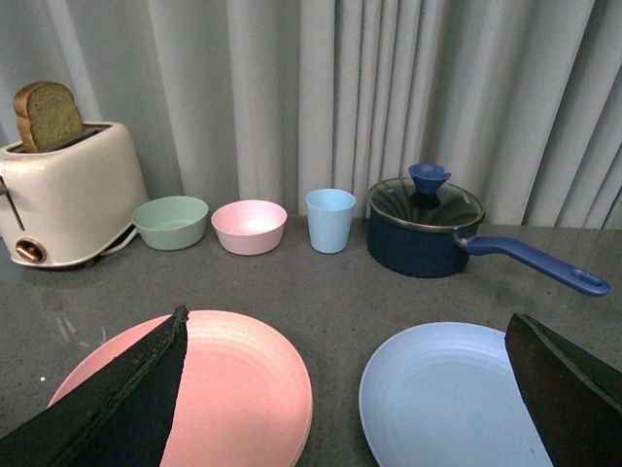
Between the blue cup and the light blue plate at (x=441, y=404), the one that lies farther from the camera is the blue cup.
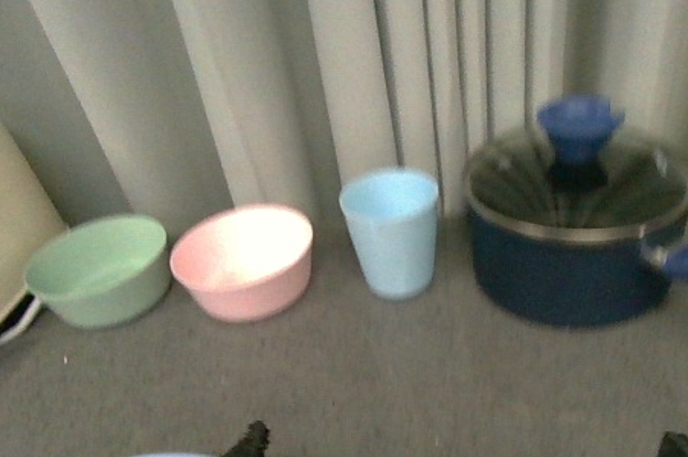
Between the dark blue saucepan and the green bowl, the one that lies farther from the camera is the green bowl.
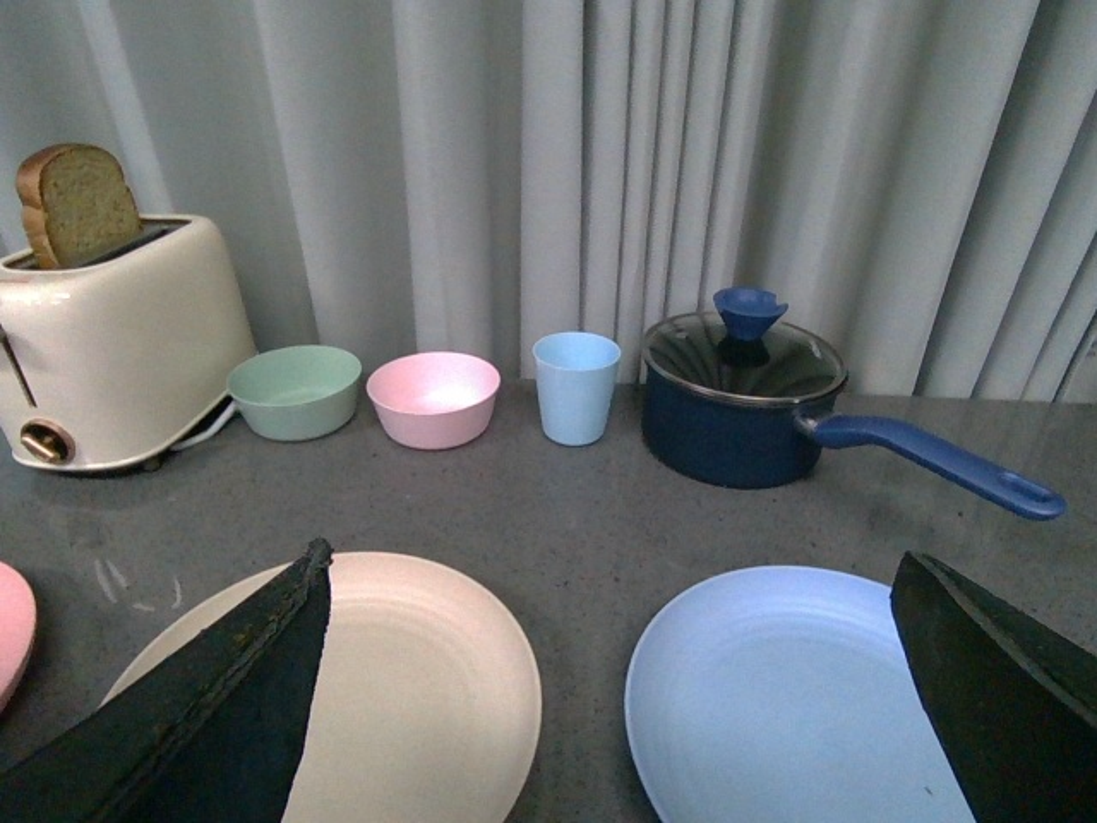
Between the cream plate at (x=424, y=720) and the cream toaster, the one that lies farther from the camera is the cream toaster.
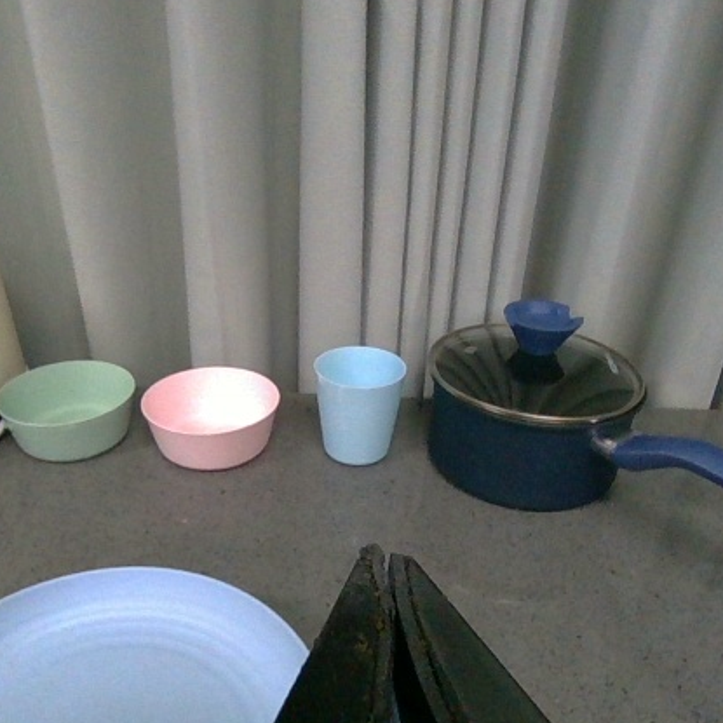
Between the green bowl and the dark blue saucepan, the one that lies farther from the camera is the green bowl.
